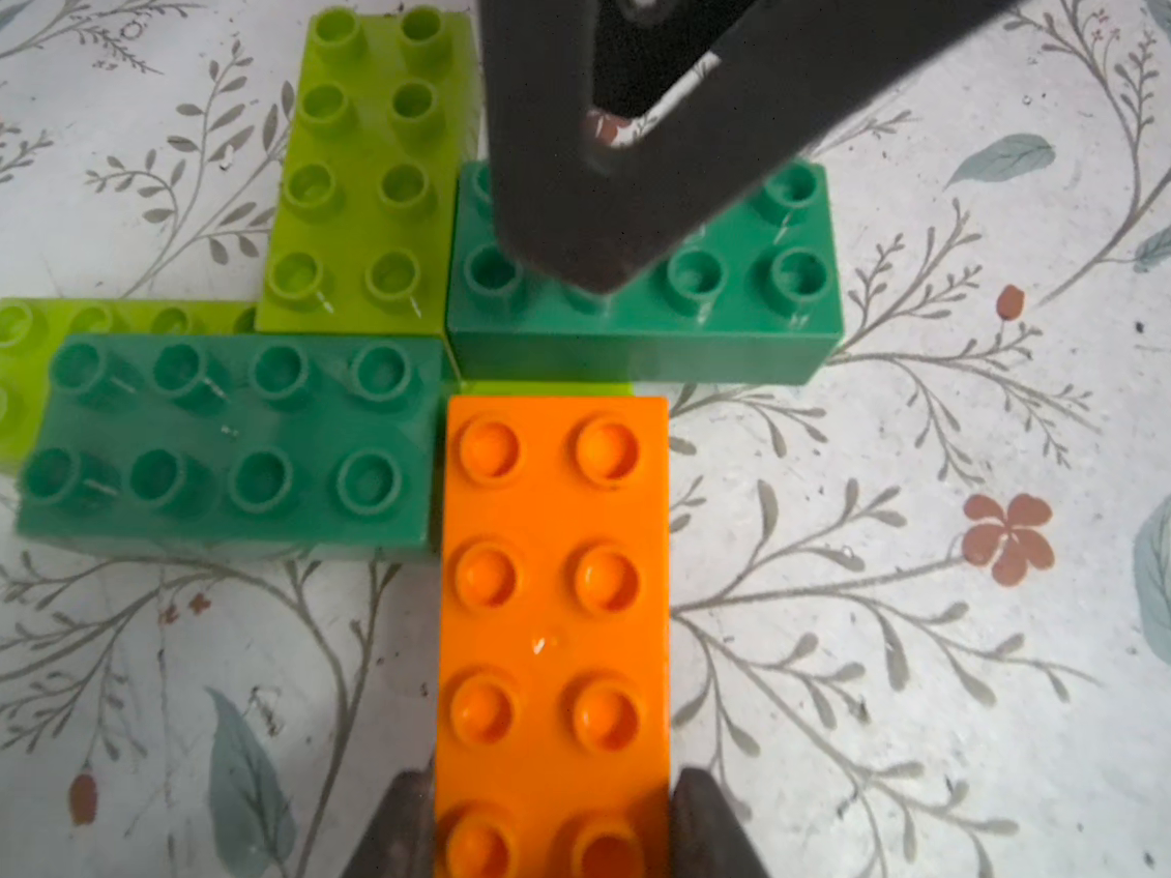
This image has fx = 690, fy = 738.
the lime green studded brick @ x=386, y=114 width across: 2.8 cm
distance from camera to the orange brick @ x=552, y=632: 8.6 cm
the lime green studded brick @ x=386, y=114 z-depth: 11.6 cm
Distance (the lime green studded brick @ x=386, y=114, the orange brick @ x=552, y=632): 8.3 cm
